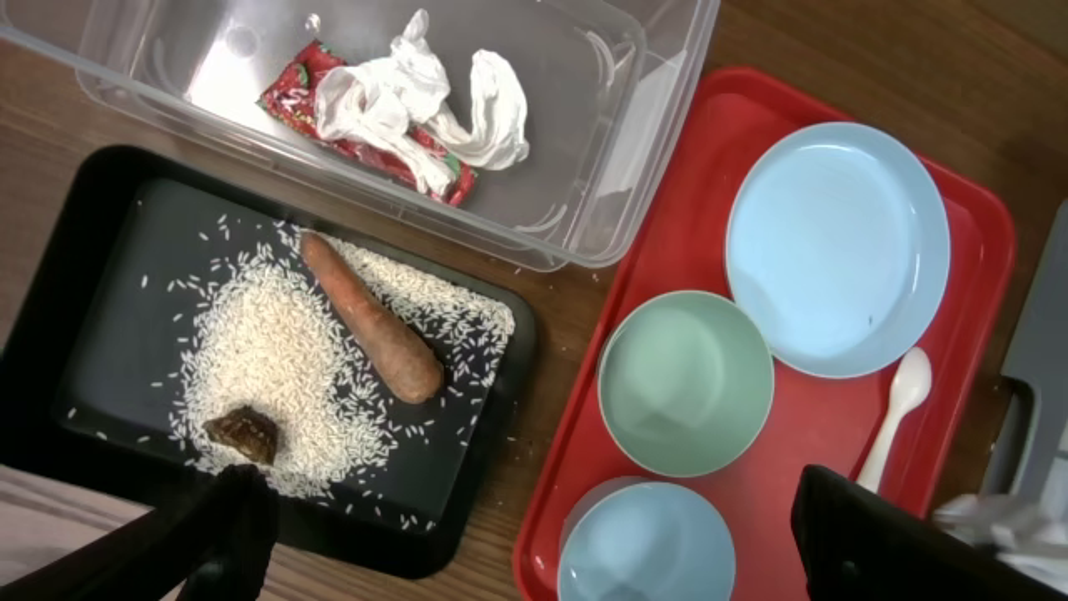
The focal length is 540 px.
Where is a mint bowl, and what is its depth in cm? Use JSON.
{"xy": [685, 383], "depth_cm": 38.8}
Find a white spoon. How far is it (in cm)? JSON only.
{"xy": [900, 401], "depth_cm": 41.4}
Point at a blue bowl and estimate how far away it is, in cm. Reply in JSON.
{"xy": [649, 543], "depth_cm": 38.7}
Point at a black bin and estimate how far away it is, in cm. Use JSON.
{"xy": [100, 201], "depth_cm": 31.3}
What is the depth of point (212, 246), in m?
0.334
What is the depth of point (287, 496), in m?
0.346
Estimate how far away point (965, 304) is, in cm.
42.9
